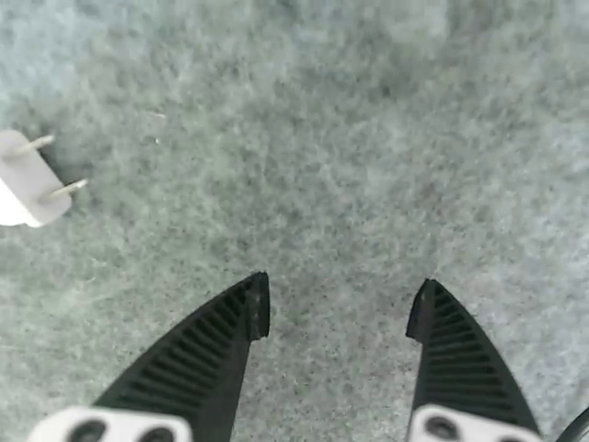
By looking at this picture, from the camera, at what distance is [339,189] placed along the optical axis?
116mm

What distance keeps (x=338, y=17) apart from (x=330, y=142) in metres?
0.030

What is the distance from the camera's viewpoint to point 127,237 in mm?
121

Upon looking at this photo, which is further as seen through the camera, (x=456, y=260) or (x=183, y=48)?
(x=456, y=260)

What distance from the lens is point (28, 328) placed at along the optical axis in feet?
0.436

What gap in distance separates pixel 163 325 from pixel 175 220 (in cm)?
3.6

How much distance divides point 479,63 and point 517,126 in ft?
0.065

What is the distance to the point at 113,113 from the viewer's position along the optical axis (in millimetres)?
109

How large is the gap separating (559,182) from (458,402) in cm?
7.0

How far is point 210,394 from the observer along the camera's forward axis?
0.084 m

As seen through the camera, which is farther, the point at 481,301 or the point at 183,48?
the point at 481,301

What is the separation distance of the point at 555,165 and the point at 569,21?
0.118ft

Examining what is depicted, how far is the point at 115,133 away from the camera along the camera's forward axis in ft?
0.363

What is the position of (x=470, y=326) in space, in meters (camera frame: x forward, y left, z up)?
(0.102, -0.041, -0.026)

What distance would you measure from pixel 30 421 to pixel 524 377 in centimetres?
17.2

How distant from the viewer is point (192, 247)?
122mm

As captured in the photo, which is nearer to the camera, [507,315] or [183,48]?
[183,48]

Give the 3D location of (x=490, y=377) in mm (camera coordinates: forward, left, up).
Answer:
(87, -39, -33)

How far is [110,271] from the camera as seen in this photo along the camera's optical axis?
0.125 metres

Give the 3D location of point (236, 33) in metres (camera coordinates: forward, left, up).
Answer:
(0.102, 0.016, 0.046)

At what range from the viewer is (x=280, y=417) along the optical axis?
14.4cm
